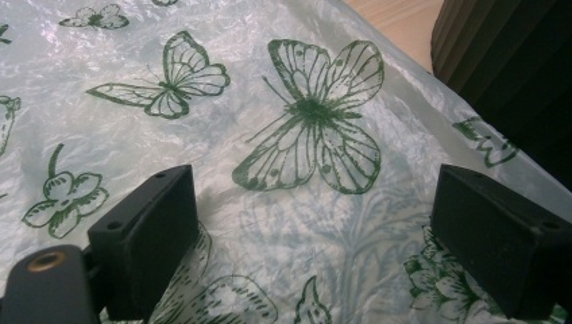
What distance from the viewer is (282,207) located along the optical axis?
10.8cm

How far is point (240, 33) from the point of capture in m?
0.152

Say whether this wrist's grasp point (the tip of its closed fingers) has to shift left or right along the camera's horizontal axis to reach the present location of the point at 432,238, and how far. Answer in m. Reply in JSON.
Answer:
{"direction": "right", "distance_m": 0.042}

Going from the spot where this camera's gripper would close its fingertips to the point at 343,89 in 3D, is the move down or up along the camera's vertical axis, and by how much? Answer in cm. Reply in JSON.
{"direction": "up", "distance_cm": 4.1}

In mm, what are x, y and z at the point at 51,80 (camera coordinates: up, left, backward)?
(39, 111, -138)

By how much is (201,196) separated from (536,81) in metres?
0.118

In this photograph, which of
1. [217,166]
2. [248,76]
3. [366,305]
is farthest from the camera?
[248,76]

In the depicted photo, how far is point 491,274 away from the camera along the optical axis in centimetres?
6.8

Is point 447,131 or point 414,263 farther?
point 447,131

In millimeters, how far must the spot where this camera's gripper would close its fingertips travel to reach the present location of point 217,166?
37

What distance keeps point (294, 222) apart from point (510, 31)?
0.094m

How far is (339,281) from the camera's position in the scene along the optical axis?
3.79 inches

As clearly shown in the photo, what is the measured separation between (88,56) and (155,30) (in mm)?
35

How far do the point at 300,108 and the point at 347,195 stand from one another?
0.141 feet

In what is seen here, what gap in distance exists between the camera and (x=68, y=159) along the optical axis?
11.8 cm

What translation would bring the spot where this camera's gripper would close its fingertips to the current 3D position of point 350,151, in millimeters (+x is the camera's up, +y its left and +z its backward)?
(12, -16, -5)

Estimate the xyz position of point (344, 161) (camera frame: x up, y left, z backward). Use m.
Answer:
(0.000, -0.023, -0.117)

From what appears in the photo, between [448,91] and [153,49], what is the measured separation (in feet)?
0.460

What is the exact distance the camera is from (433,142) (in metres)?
0.121

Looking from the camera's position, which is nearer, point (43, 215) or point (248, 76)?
point (43, 215)

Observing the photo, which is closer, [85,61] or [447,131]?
[447,131]

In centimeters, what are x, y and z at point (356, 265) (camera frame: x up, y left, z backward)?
(-3.5, -2.4, -9.9)

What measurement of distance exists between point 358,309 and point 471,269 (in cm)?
3.6

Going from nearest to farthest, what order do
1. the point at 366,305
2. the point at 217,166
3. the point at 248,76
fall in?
the point at 366,305 → the point at 217,166 → the point at 248,76

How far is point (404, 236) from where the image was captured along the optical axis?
0.103 m

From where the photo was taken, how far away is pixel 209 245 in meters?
0.102

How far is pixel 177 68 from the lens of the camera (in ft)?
0.463
